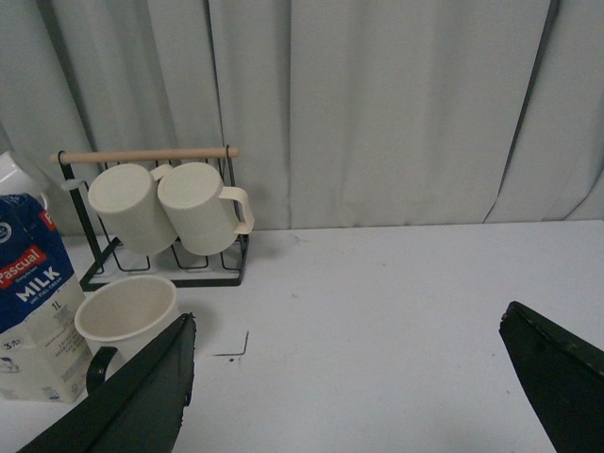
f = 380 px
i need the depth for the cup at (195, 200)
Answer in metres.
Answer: ~0.427 m.
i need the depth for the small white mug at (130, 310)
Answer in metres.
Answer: ~0.410 m.
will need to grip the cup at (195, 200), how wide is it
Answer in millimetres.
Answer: ~83 mm.
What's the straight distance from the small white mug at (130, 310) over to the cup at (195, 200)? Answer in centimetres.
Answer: ~14.1 cm.
